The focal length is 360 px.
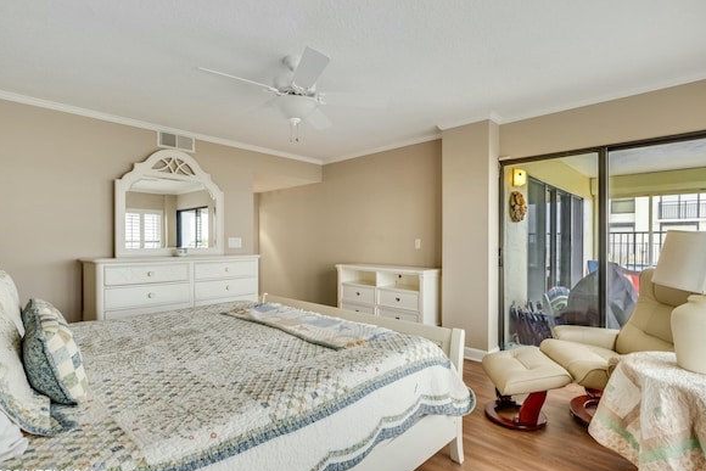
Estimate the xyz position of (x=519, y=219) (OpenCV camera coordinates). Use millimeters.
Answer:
(1679, -158, 3590)

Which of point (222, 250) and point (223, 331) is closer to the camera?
point (223, 331)

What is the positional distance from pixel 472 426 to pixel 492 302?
145 cm

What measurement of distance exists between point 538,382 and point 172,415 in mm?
1928

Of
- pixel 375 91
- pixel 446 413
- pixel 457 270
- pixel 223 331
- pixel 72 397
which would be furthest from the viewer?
pixel 457 270

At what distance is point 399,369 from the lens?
1541 mm

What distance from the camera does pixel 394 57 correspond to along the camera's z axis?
2367mm

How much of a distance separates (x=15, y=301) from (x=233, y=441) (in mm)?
1586

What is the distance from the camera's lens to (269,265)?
6.27 metres

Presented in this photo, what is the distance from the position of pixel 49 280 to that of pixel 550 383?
4010mm

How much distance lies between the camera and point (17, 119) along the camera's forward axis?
10.2 ft

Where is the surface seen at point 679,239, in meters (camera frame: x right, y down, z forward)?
(1.51, 0.02, 1.61)

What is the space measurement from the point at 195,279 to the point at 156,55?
6.78ft

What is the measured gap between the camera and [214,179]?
4281 millimetres

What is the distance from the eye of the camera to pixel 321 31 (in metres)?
2.07

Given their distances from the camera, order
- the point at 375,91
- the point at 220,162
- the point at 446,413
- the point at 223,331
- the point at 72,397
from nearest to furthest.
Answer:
the point at 72,397 < the point at 446,413 < the point at 223,331 < the point at 375,91 < the point at 220,162

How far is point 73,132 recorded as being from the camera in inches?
133

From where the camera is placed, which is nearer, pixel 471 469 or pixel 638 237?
pixel 471 469

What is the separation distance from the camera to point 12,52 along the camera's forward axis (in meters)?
2.37

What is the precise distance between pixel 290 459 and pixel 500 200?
318cm

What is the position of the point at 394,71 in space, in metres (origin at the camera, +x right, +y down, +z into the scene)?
(0.30, -1.16, 2.55)

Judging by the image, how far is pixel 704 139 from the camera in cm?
261

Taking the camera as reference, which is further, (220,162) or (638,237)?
(220,162)
